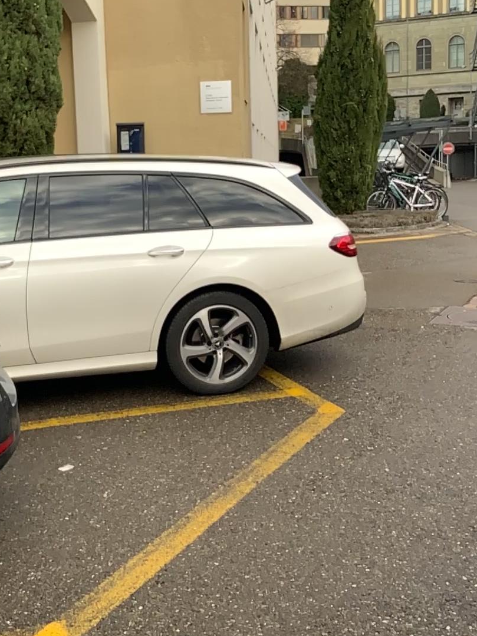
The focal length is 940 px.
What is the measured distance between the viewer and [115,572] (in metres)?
3.52

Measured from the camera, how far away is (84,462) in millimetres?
4566

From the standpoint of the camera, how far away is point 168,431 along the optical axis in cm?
500

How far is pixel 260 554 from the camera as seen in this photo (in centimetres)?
366

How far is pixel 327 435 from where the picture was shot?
4886 mm

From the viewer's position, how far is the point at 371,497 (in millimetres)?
4162

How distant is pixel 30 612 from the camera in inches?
127

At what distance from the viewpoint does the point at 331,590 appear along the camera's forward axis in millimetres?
3391

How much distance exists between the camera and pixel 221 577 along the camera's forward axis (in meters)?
3.50
